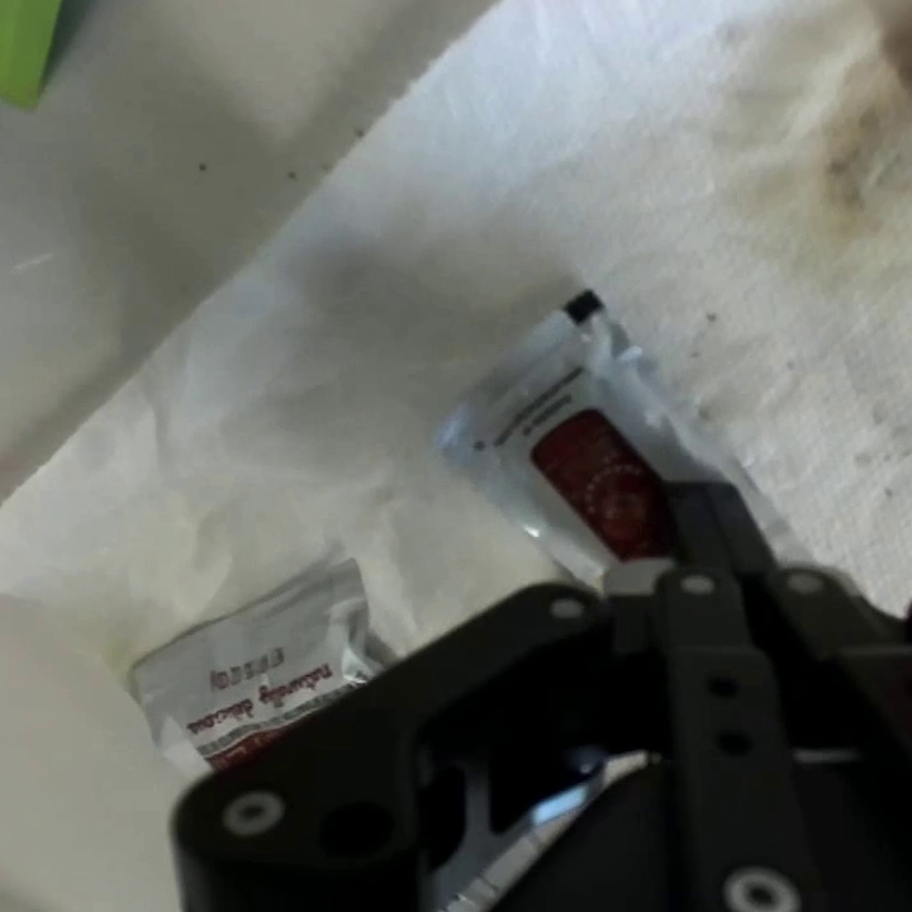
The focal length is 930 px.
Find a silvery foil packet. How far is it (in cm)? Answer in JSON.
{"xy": [571, 435], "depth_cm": 16.6}
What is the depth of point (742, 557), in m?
0.139
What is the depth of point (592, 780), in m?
0.127
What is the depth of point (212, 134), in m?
0.162
